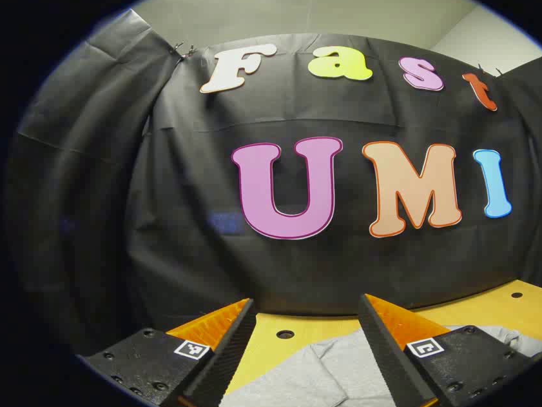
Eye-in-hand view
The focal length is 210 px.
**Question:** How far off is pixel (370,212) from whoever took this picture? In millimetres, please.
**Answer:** approximately 531 millimetres

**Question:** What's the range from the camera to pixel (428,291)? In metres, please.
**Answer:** approximately 0.468 metres

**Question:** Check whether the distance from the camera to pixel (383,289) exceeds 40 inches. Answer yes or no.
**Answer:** no

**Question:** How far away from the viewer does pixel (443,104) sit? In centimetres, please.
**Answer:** approximately 49.5 centimetres

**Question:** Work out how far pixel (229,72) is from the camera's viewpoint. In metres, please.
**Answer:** approximately 0.677 metres

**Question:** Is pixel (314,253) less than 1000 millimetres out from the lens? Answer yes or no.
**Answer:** yes

